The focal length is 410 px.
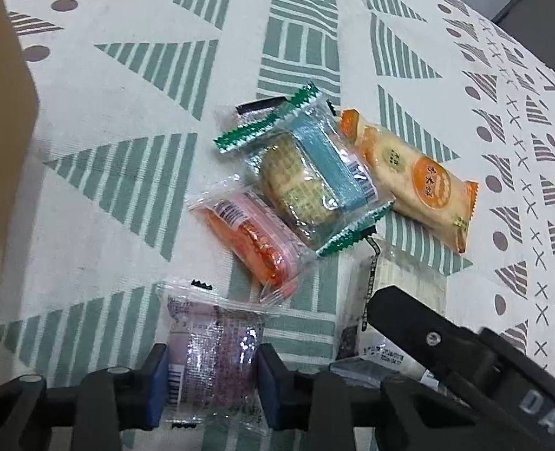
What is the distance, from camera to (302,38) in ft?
0.882

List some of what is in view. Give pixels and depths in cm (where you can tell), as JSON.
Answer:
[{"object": "red-orange wrapped snack", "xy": [251, 242], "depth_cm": 18.0}, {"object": "small clear-wrapped purple snack packet", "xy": [213, 356]}, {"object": "orange rice cracker pack", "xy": [413, 177], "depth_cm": 22.1}, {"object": "round cracker", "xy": [300, 177], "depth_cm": 19.2}, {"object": "bench", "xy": [121, 4], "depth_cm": 22.6}]

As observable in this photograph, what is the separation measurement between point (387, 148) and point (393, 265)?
6.6 cm

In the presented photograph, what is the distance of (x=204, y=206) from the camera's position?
0.628ft

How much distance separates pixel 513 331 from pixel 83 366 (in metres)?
0.266

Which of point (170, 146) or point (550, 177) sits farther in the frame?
point (550, 177)

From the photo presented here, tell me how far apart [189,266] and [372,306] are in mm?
82

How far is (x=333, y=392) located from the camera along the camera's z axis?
0.089 meters

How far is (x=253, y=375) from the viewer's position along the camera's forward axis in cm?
13.6

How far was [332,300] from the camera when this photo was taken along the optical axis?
19.6cm

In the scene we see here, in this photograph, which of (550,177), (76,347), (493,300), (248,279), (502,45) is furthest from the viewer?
(502,45)

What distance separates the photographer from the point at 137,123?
0.640ft

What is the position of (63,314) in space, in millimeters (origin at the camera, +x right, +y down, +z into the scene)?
(-88, 37, 147)

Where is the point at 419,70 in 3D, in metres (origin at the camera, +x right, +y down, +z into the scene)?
(0.120, -0.128, 0.302)

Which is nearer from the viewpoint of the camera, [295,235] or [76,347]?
[76,347]

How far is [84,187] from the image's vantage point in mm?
172

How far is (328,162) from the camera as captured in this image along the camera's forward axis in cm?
19.4

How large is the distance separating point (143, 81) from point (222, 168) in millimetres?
69
